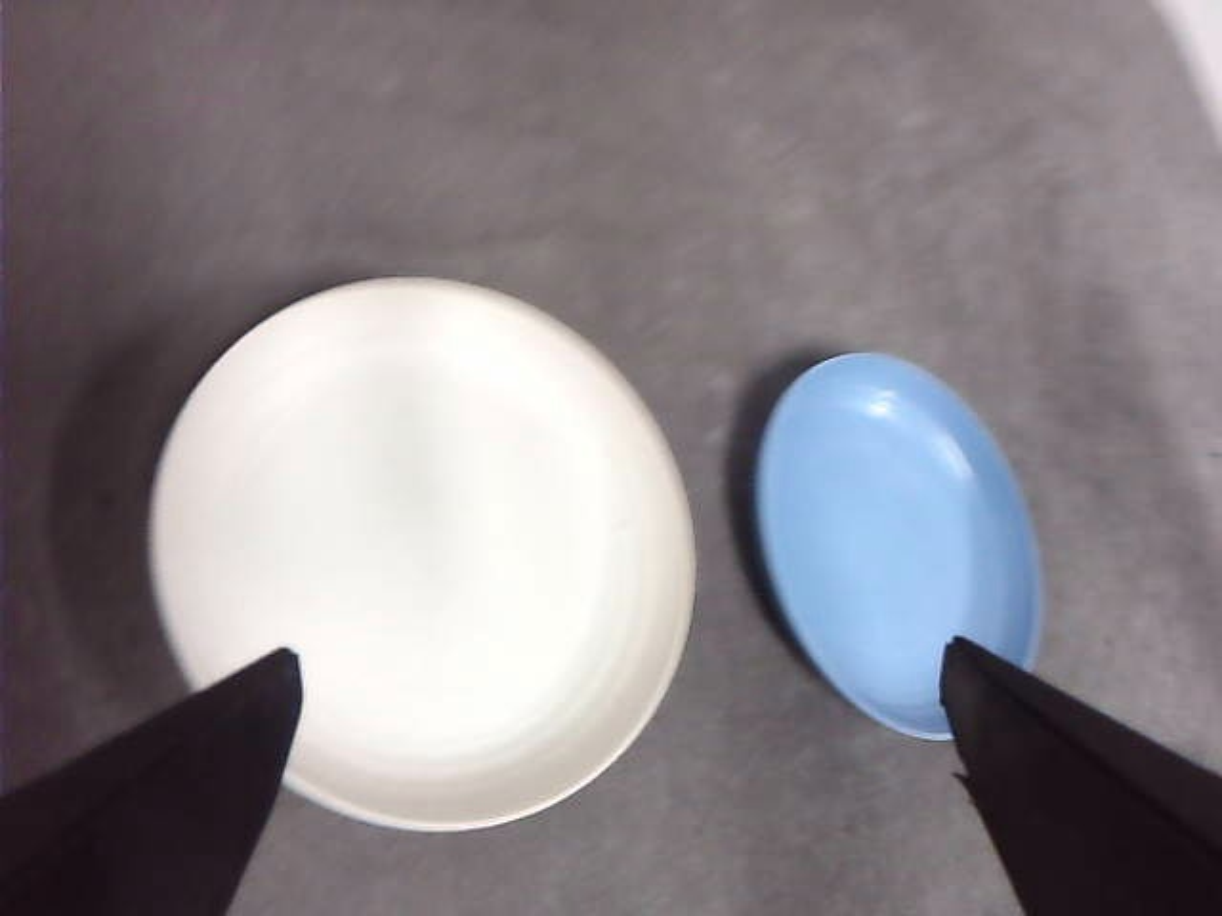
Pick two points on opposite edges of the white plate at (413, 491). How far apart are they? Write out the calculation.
Real size ~ 19.9 cm
Edges: (232, 348), (619, 750)
Size in pixels = sqrt((619 - 232)**2 + (750 - 348)**2) = 558 px
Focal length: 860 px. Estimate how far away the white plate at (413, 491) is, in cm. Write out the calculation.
Distance from the camera = focal length * real size / size in pixels = 860 * 19.9 / 558 = 30.7 cm
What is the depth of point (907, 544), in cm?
47.4
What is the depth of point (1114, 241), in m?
0.721
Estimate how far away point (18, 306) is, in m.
0.287
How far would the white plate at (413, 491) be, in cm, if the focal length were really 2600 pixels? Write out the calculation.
Distance from the camera = focal length * real size / size in pixels = 2600 * 19.9 / 558 = 92.7 cm
